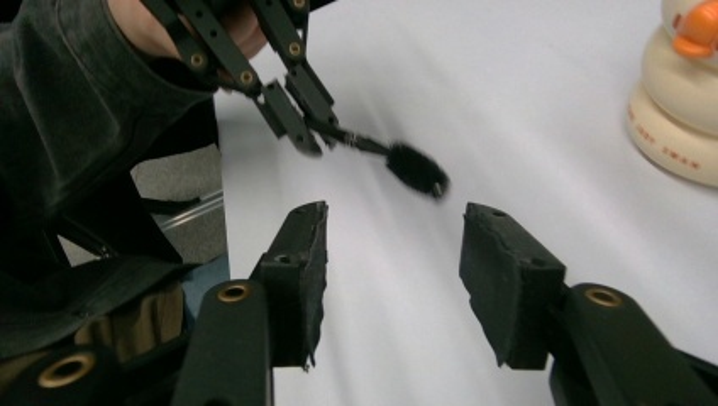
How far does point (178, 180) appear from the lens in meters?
1.450

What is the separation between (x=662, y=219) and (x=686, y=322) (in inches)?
2.20

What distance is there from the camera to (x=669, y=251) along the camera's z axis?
0.184 m

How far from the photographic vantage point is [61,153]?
275 millimetres

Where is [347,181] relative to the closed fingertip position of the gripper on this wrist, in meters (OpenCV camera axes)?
(-0.017, -0.023, 0.171)

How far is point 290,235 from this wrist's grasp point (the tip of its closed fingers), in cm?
3.8

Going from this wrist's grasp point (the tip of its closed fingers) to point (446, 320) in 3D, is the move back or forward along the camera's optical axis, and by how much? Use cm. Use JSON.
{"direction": "forward", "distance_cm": 8.6}

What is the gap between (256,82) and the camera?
0.551ft

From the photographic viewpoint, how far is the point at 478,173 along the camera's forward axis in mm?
250

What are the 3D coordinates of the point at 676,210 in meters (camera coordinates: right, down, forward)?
(0.169, 0.004, 0.195)

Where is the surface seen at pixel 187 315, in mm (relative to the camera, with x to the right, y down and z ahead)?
(-168, 111, 359)

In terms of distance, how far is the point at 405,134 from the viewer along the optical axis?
0.968 ft

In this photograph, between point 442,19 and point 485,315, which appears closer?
point 485,315

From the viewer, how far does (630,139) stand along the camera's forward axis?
0.229m

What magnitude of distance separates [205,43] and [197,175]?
1378 mm

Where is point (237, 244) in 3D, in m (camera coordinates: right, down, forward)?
(-0.092, 0.032, 0.279)

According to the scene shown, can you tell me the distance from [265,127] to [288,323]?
1.023 feet

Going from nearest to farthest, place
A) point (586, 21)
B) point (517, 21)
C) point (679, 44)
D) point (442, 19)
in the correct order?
point (679, 44) < point (586, 21) < point (517, 21) < point (442, 19)

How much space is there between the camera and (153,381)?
0.201 feet

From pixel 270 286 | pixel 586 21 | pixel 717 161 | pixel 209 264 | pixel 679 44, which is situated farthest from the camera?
pixel 209 264

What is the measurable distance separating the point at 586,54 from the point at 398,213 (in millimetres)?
197

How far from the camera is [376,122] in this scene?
12.37 inches

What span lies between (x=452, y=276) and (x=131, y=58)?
0.233m

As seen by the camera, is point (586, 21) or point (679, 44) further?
point (586, 21)

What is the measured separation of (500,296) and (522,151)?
198 mm

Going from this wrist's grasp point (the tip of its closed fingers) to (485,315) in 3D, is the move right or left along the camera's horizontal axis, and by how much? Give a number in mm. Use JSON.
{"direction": "right", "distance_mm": 21}

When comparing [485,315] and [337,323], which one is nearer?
[485,315]
